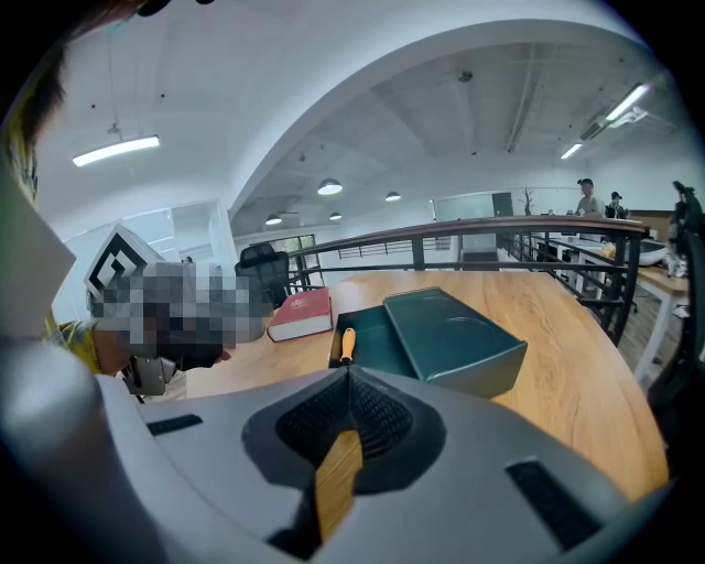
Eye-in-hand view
The handle located at <345, 344> or pixel <329, 344>: which one is farther away from the camera? pixel <329, 344>
Check which of pixel <268, 236> and pixel <315, 356> is farther from the camera. pixel <268, 236>
Relative to the camera, is pixel <463, 175> farther off than pixel <366, 433>? yep
Which is farther away in this picture, pixel <241, 186> or pixel <416, 177>? pixel <416, 177>
Please determine how far apart pixel <366, 433> and the handle located at <345, 344> are. (Unit: m) 0.24 meters
